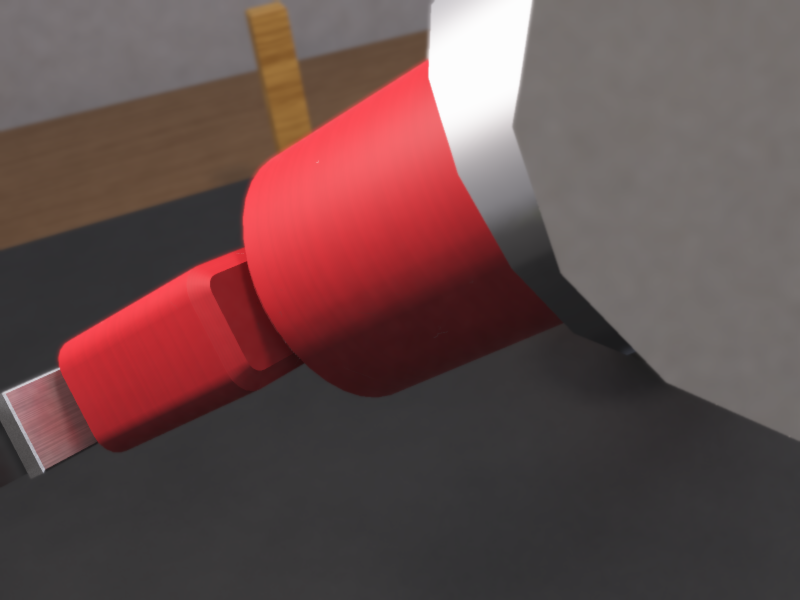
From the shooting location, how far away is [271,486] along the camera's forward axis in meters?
0.505

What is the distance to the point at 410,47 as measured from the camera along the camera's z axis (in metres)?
2.901

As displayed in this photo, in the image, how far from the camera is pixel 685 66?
0.143 meters

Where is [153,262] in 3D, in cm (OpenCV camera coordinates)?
(-15.9, -2.4, 71.0)

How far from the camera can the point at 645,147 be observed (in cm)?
15.1

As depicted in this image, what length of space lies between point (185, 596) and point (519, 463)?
155 millimetres

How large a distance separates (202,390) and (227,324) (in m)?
0.016

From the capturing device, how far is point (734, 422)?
49.6cm

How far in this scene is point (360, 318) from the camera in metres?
0.224

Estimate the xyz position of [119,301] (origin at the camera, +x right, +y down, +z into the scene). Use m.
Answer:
(-0.171, 0.001, 0.673)

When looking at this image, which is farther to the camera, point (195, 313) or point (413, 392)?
point (413, 392)

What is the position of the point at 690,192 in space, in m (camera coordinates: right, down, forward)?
(0.040, -0.015, 0.153)

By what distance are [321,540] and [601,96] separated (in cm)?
35.2

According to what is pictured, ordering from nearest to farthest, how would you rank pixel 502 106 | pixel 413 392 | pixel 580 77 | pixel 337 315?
pixel 580 77 < pixel 502 106 < pixel 337 315 < pixel 413 392

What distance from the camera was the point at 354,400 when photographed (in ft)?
1.810

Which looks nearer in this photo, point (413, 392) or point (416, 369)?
point (416, 369)

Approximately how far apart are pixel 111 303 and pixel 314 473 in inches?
8.94

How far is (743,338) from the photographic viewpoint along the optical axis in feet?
0.534

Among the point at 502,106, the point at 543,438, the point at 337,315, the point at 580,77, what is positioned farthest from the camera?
the point at 543,438

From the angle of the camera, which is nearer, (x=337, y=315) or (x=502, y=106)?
(x=502, y=106)

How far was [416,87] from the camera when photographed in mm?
215
